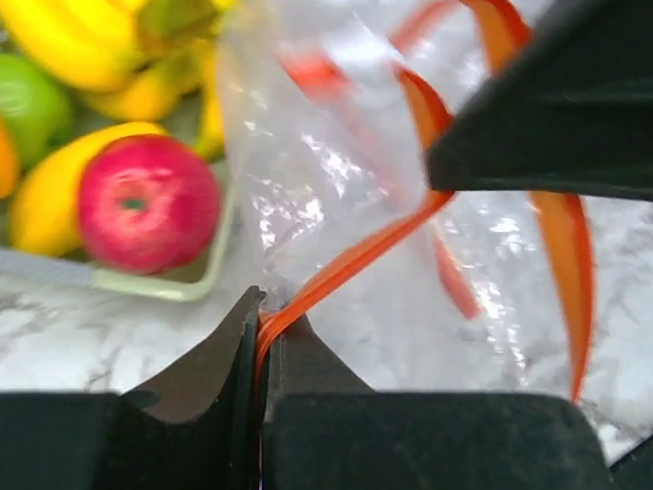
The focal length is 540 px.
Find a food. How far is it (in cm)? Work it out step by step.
Pixel: (147, 195)
Edges: (78, 205), (218, 205)
Size in pixels = 218 - 78 = 140 px
Actual size ≈ 7.1 cm
Depth = focal length × actual size / size in pixels = 540 × 7.1 / 140 = 27.4 cm
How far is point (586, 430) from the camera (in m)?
0.033
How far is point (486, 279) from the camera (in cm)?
39.8
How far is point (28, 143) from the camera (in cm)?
33.1
